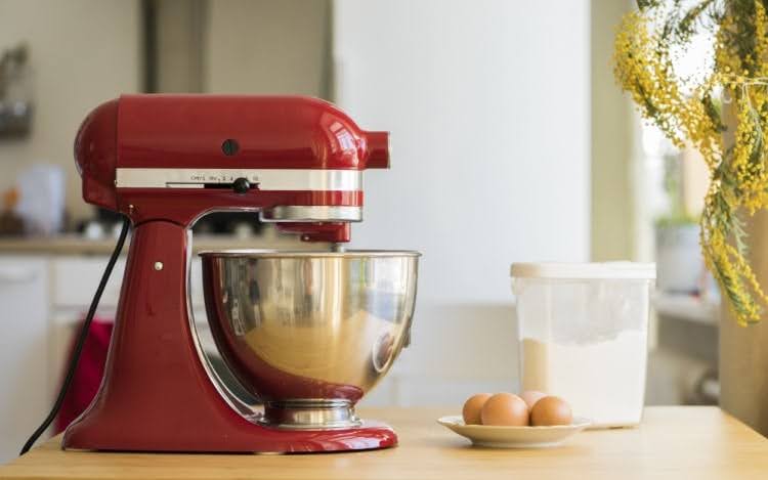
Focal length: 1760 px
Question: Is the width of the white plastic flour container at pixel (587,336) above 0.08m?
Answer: yes

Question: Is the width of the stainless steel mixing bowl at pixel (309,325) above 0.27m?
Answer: no

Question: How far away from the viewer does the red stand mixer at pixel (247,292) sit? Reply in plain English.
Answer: Close to 1.76m.

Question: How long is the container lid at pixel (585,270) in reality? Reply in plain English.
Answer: 0.16m or so.

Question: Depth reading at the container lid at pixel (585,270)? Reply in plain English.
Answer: About 1.91m from the camera.

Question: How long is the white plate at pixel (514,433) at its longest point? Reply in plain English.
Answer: Around 0.15m long.

